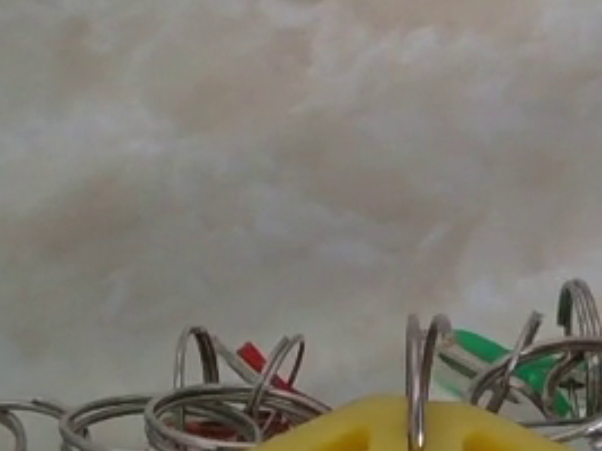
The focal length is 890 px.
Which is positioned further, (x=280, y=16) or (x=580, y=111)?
(x=280, y=16)

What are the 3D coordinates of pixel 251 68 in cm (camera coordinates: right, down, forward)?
(-2.0, -6.6, 37.2)

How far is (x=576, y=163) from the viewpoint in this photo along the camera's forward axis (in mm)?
330

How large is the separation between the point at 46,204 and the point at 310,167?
0.105 m

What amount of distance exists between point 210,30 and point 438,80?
0.334 feet

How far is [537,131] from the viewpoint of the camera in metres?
0.338

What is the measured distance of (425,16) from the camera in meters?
0.367

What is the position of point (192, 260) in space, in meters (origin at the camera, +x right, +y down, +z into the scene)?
(-0.039, 0.012, 0.342)

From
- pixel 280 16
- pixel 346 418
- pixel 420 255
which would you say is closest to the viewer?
pixel 346 418

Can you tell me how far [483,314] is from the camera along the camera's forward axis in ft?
1.032

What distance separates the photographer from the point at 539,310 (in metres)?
0.311

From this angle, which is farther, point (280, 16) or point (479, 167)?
point (280, 16)

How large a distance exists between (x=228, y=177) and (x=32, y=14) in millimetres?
127

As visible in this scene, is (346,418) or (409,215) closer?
(346,418)

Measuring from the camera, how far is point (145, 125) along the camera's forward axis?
1.212ft

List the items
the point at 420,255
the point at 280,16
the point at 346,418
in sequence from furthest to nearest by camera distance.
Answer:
the point at 280,16 > the point at 420,255 > the point at 346,418

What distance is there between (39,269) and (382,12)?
0.171 metres

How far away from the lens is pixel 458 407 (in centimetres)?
9.0

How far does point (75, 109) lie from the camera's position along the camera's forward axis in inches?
14.89

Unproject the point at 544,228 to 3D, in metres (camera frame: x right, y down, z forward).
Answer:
(0.090, 0.001, 0.323)

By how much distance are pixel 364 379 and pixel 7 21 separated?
22.8cm

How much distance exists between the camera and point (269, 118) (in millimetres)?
361

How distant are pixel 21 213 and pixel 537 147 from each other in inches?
8.00
